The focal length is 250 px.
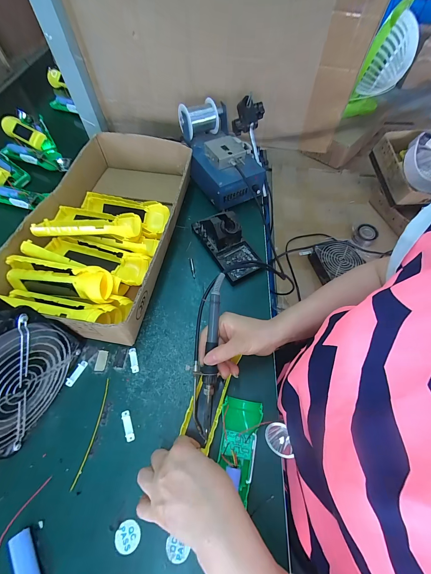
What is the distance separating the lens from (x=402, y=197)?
698 millimetres

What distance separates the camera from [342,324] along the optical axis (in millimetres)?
253

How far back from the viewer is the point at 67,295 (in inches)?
15.12

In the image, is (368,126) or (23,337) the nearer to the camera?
(23,337)

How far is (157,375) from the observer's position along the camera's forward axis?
37.2 cm

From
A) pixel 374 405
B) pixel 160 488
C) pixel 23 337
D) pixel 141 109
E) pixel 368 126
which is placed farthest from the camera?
pixel 368 126

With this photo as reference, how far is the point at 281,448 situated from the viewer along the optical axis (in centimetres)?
31.3

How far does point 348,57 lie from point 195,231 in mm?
514

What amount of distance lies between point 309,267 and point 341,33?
49.9 centimetres

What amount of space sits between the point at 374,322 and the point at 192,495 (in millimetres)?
224

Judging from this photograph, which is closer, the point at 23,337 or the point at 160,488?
the point at 160,488

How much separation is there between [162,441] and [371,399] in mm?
263

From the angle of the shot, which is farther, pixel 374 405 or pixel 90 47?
pixel 90 47

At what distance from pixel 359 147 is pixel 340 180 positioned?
0.187 metres

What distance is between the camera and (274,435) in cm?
31.7

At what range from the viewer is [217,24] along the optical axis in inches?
15.27

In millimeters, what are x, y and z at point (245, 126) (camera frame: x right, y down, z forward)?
(64, -332, 510)

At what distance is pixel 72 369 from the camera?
37.3 centimetres

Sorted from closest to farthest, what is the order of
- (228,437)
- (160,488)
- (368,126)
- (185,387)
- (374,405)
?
(374,405)
(160,488)
(228,437)
(185,387)
(368,126)

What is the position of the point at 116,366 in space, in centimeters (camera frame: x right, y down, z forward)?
(-14.7, 11.9, 37.8)

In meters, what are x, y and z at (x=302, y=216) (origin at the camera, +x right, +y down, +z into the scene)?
(0.297, -0.237, 0.829)

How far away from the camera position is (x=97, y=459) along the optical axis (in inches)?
12.55

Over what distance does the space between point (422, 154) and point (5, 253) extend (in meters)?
1.115
